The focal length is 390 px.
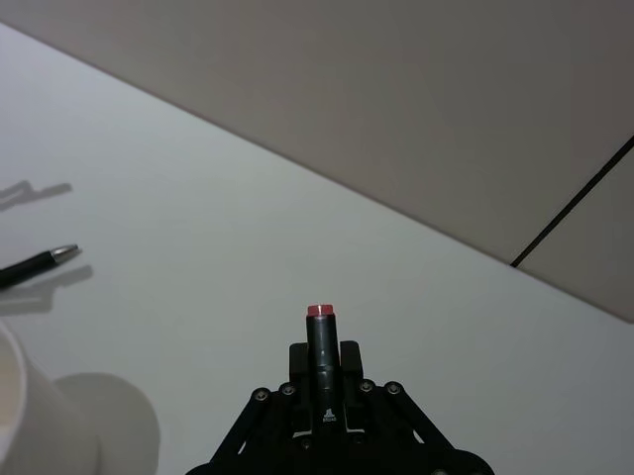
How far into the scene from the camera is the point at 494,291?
0.300 meters

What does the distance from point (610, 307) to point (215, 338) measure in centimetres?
29.7

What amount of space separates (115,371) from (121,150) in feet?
0.653

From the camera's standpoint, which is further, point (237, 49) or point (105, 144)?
point (105, 144)

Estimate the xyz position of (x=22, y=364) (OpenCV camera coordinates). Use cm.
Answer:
(-9.9, 4.3, 13.1)

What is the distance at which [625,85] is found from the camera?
0.194 meters

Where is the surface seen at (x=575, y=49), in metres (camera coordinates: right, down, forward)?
(0.131, -0.095, 0.194)

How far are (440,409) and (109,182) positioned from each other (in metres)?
0.312

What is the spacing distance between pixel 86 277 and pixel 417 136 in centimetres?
26.1

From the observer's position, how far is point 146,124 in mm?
369

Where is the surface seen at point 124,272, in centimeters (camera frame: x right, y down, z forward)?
(-14.1, 2.6, 28.8)

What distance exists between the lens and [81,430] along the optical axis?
0.184m

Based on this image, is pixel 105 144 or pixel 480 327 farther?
pixel 105 144

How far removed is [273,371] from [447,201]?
183mm

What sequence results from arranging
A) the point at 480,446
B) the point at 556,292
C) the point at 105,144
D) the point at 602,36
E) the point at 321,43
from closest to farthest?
the point at 602,36 < the point at 480,446 < the point at 321,43 < the point at 556,292 < the point at 105,144

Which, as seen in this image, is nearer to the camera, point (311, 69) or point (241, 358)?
point (241, 358)

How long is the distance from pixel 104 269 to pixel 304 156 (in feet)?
0.616

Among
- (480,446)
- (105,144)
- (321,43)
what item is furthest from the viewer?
(105,144)

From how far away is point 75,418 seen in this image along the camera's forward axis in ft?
0.603

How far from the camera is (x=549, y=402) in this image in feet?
0.850

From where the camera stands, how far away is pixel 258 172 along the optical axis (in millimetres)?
347

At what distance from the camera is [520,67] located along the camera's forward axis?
21.3 cm

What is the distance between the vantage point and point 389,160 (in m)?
0.307
